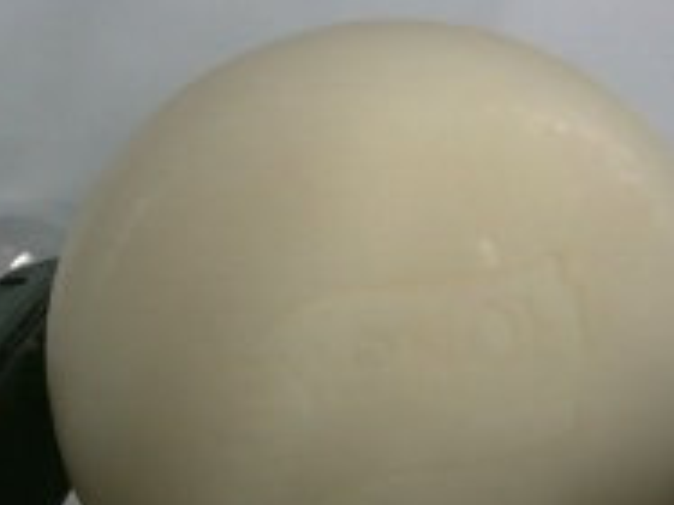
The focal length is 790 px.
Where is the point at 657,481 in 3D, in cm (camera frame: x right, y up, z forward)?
(3.1, -2.2, 7.7)

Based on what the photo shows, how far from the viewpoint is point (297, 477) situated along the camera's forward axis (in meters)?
0.072

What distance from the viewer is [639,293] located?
0.073 m

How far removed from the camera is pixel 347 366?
0.070 meters

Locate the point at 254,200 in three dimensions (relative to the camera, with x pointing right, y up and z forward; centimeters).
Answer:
(-0.7, 0.5, 6.8)

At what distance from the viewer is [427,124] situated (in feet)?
0.227

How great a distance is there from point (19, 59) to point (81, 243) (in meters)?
0.121

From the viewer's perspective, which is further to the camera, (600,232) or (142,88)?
(142,88)

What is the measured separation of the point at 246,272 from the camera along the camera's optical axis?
6.9 cm

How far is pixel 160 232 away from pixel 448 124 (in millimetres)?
27

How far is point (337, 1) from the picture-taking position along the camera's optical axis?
0.179 m

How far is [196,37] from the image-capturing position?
17.8 centimetres

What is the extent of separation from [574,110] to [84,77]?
13.4cm

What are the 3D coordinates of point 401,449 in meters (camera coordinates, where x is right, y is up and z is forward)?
(0.006, -0.018, 0.072)

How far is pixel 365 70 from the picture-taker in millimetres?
71

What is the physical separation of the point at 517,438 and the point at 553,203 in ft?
0.071

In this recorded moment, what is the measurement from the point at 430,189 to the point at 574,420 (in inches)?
1.00

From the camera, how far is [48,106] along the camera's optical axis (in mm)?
177

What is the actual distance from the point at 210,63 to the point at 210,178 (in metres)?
0.117

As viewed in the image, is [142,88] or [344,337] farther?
[142,88]
